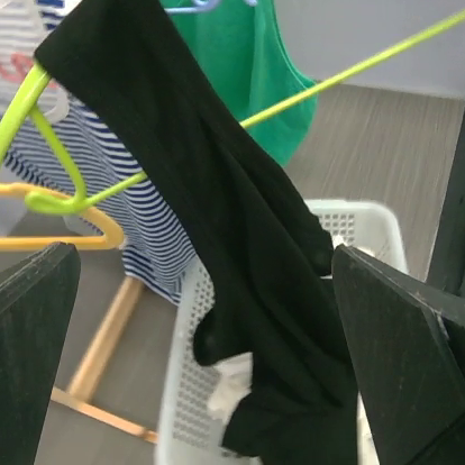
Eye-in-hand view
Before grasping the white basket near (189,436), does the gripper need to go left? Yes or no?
yes
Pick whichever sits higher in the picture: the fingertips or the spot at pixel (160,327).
the fingertips
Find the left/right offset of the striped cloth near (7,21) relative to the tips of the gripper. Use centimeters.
14.8 to the left
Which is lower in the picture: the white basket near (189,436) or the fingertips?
the white basket near (189,436)
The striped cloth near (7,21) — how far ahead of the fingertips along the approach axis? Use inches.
9.0
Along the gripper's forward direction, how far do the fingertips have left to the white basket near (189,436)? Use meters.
0.026
